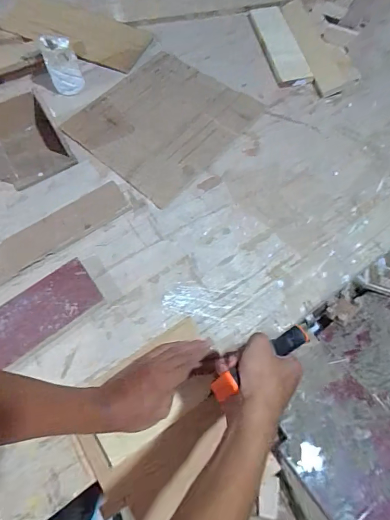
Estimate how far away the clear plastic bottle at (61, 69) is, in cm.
77.4
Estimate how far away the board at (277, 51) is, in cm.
84.7
